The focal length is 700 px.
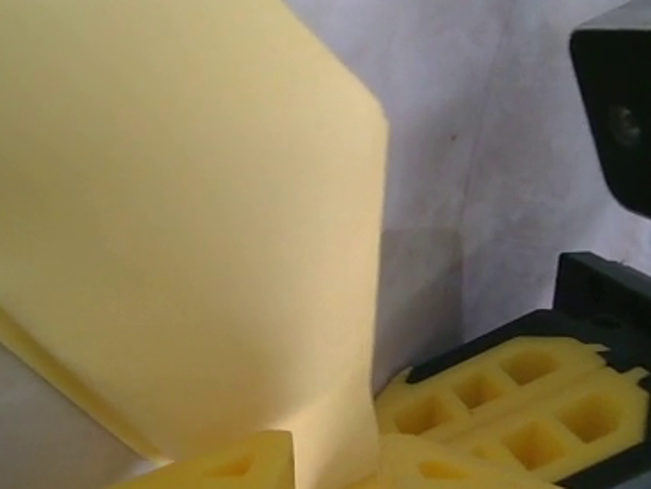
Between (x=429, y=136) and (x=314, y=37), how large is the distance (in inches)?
1.74

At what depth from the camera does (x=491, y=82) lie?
0.165 m

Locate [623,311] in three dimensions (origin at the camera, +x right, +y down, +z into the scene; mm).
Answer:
(60, 13, 139)

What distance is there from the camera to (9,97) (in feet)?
0.243

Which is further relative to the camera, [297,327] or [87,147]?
[297,327]

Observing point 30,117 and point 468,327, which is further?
point 468,327

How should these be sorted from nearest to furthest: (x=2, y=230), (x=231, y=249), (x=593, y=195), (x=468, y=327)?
(x=2, y=230) → (x=231, y=249) → (x=468, y=327) → (x=593, y=195)

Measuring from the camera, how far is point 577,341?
4.94 inches

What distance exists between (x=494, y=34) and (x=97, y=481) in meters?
0.129

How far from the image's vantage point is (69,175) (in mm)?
81

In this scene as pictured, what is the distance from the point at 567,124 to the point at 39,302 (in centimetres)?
17.3

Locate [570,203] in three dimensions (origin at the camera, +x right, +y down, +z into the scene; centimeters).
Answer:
(7.9, -1.3, 22.3)

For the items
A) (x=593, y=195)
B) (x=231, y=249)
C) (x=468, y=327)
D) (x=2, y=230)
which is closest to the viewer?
(x=2, y=230)

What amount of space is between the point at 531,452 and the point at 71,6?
0.091 metres

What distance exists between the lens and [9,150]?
7.5 cm

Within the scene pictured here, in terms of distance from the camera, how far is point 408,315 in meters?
0.151

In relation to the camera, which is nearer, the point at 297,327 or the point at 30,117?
the point at 30,117

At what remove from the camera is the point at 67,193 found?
82 mm

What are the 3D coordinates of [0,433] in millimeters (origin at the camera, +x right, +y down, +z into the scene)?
(-37, 22, 81)

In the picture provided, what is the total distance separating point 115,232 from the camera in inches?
3.43

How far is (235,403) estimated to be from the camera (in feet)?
0.338

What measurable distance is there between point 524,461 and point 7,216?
8.2 cm

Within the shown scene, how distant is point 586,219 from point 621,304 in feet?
0.347
